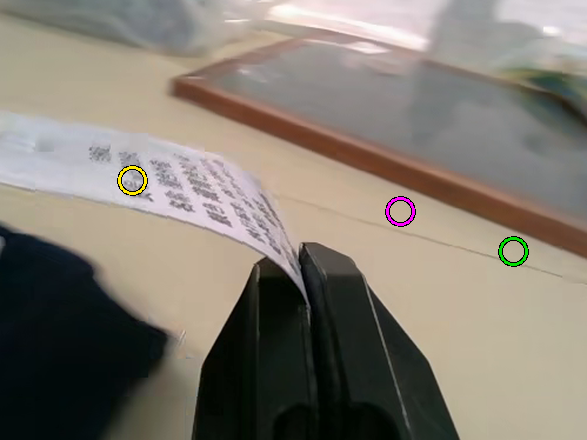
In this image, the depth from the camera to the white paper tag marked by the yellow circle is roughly 7.4 cm.
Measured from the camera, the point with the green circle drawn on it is 26.6 cm away.
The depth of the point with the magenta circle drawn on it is 28.2 cm.
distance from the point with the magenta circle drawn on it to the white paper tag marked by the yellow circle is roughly 22.6 cm
